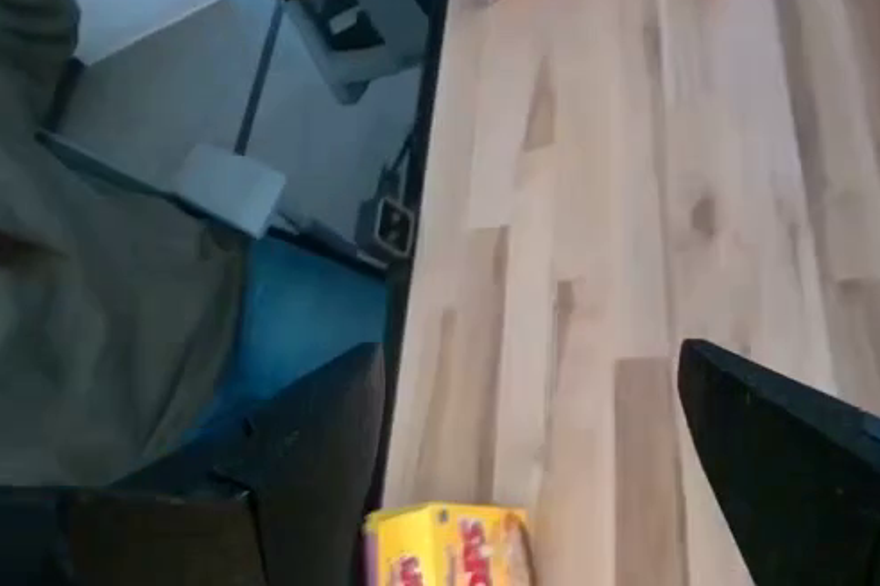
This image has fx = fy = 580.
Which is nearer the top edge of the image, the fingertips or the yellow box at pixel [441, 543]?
the fingertips

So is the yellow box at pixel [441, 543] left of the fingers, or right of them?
left

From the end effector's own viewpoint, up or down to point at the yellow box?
down

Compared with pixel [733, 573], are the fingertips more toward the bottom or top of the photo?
top

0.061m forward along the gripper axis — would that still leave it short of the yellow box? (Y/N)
Y

